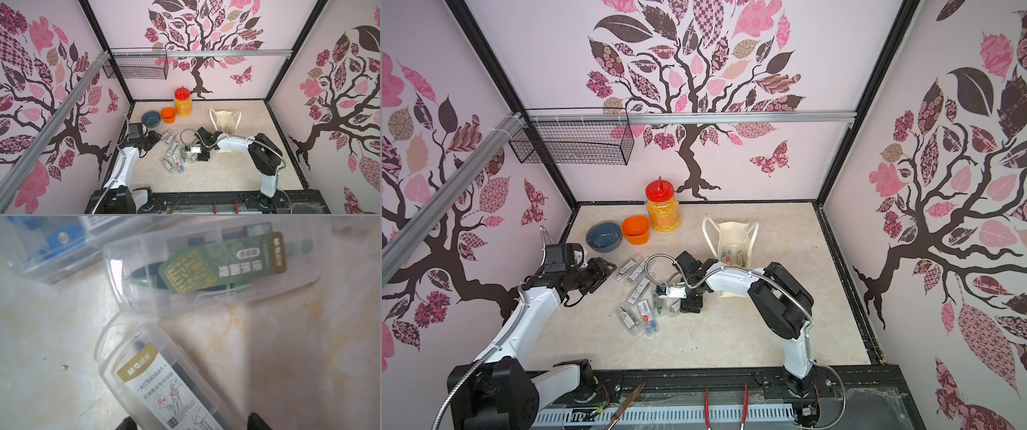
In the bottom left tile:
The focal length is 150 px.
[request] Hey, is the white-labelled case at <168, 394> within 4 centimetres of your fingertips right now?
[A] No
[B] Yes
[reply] B
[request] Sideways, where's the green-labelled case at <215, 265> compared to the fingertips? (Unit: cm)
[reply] right: 1.2 centimetres
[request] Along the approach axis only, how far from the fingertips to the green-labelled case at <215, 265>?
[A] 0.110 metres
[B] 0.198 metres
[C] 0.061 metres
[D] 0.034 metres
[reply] D
